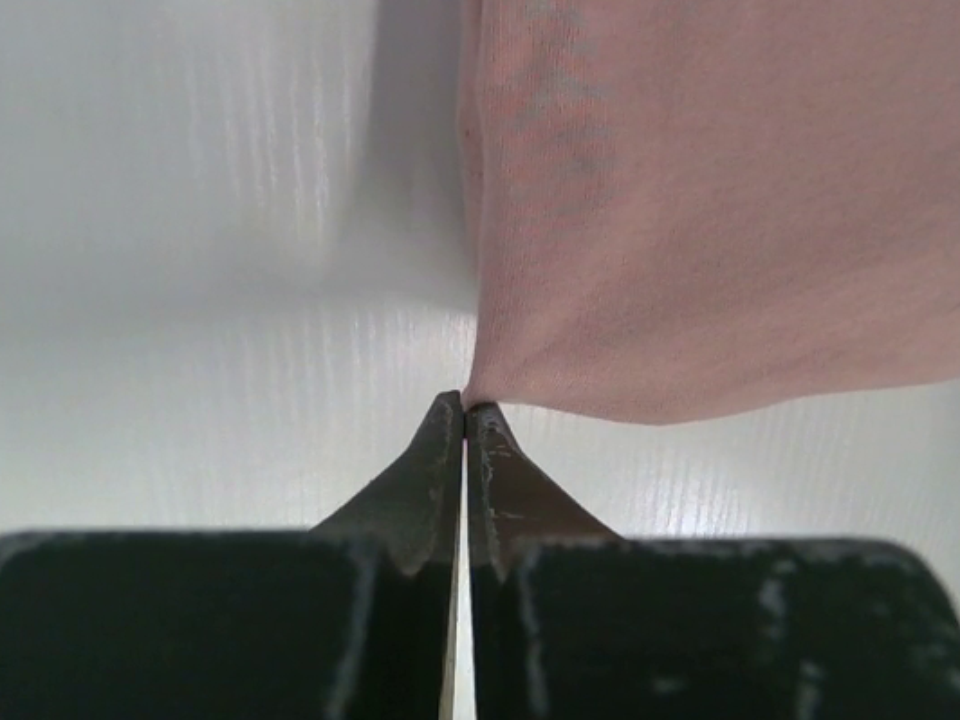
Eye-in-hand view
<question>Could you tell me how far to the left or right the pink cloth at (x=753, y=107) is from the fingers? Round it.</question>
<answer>7cm to the right.</answer>
